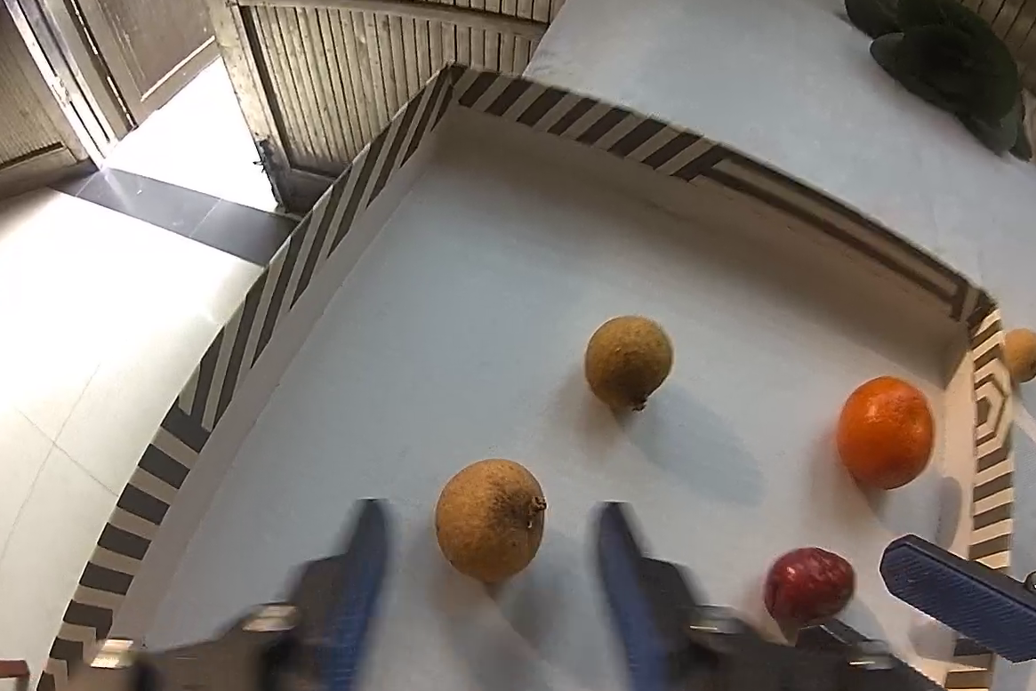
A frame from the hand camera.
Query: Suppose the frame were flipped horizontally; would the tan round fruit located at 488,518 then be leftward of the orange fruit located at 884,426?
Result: no
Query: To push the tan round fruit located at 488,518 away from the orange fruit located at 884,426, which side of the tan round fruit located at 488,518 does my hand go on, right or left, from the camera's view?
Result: right
